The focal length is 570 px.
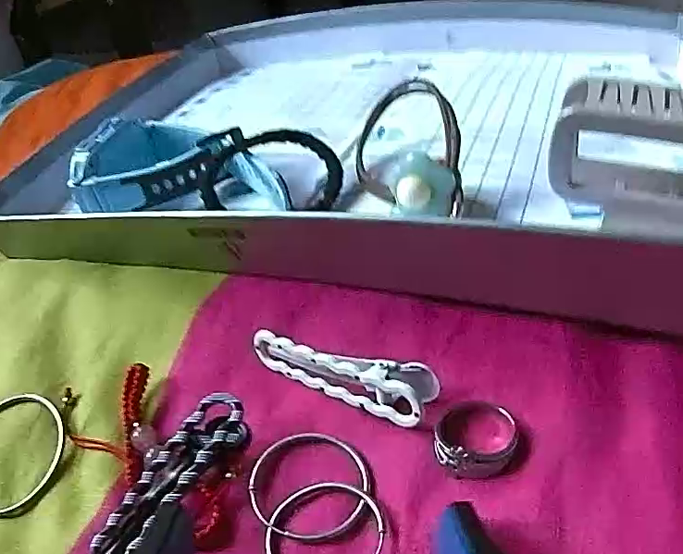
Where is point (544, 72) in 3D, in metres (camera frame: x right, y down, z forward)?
(0.114, -0.119, 0.295)

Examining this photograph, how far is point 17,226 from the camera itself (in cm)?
23.7

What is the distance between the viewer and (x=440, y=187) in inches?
7.58

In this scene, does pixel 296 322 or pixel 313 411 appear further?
pixel 296 322

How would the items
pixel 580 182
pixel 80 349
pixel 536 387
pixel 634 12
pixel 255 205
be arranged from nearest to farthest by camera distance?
pixel 536 387 → pixel 580 182 → pixel 80 349 → pixel 255 205 → pixel 634 12

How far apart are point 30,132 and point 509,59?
43.8cm

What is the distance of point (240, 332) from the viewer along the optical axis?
0.590ft

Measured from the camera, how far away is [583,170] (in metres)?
0.17

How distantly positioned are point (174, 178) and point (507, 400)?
6.84 inches

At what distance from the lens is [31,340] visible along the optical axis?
0.644 feet

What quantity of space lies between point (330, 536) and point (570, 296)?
90 millimetres

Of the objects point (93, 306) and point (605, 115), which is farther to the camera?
point (93, 306)

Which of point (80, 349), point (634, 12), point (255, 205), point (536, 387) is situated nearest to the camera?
point (536, 387)

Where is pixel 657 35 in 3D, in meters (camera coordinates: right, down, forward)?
(0.191, -0.155, 0.287)

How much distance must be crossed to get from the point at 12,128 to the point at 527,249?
0.57 m

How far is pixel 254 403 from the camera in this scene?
0.16 m

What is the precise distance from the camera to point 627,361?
143 millimetres

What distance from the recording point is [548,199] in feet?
0.65

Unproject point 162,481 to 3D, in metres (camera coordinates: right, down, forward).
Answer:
(-0.046, 0.052, 0.134)

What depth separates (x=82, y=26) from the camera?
103.6 centimetres

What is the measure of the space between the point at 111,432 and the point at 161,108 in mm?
288

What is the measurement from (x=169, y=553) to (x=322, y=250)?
104mm
